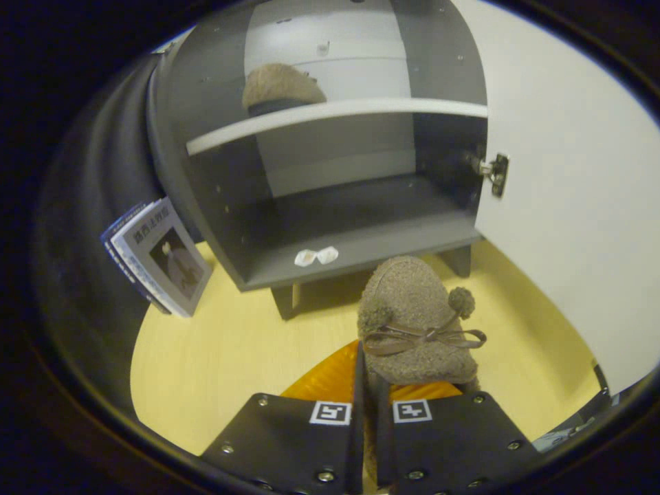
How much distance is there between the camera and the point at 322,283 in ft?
1.411

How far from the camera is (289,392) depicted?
8.3 cm

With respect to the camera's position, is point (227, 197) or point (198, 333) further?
point (198, 333)

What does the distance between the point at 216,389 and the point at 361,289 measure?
0.341m

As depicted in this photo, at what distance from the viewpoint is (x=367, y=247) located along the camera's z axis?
0.957 ft

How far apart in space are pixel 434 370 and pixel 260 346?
1.066ft

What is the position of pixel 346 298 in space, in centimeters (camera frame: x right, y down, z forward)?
(2.7, 10.4, 38.9)

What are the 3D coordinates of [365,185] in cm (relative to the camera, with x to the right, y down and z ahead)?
(7.6, -16.3, 49.1)

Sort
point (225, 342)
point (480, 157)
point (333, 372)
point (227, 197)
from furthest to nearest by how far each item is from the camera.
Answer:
point (225, 342)
point (227, 197)
point (480, 157)
point (333, 372)

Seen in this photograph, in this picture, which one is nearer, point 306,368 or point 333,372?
point 333,372

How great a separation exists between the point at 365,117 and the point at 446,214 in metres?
0.306

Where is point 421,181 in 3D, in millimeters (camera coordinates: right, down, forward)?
(200, -173, 457)

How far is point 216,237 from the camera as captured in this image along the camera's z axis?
0.240 metres

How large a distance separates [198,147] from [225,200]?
108 millimetres

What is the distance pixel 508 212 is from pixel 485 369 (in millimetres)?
246

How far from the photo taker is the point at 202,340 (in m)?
0.355

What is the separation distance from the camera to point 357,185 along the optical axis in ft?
1.620

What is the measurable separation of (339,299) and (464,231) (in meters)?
0.247

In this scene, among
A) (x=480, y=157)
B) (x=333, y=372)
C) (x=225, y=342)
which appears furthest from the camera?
(x=225, y=342)

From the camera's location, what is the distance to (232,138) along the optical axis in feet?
0.565

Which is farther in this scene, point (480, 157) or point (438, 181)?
point (438, 181)

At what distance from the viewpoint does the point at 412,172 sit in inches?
20.09

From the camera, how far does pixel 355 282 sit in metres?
0.417
